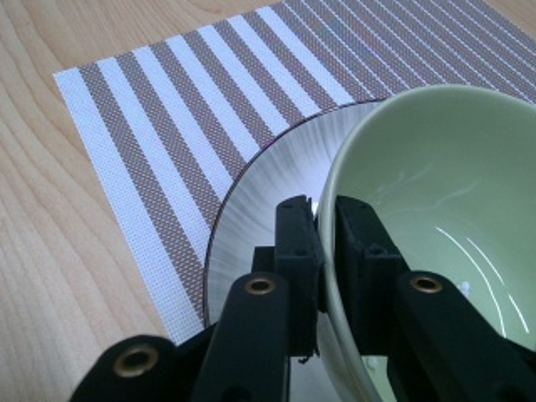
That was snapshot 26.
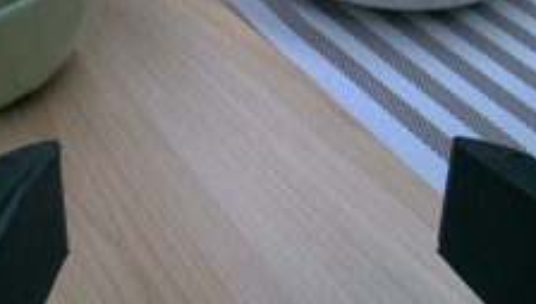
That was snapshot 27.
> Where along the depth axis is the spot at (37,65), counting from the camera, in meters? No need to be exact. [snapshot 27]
0.18 m
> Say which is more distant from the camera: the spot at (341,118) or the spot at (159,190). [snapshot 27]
the spot at (341,118)
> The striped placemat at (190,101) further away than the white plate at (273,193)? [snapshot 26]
yes
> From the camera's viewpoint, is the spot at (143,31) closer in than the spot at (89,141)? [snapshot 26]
no
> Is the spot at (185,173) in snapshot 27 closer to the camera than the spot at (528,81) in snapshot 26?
yes
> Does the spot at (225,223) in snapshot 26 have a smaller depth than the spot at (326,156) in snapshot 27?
yes
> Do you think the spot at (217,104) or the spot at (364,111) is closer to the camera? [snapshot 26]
the spot at (364,111)
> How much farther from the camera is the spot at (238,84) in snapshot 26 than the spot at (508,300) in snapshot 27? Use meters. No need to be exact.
0.15 m
